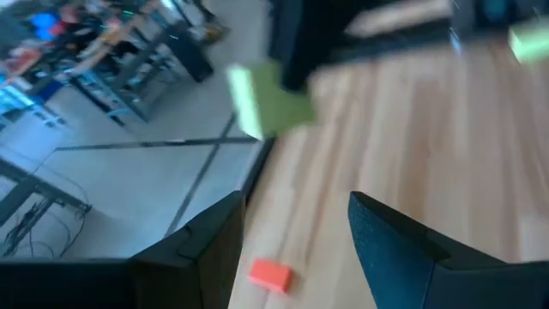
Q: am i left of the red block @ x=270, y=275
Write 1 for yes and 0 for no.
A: 0
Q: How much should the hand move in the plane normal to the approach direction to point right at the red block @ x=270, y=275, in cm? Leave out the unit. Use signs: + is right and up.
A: [-1.9, -22.3]
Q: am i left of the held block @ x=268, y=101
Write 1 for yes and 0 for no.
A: 0
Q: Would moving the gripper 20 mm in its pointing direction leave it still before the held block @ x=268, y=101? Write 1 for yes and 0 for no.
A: 1
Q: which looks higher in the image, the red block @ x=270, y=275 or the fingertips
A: the fingertips
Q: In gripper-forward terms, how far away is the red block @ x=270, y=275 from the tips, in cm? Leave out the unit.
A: 20.2
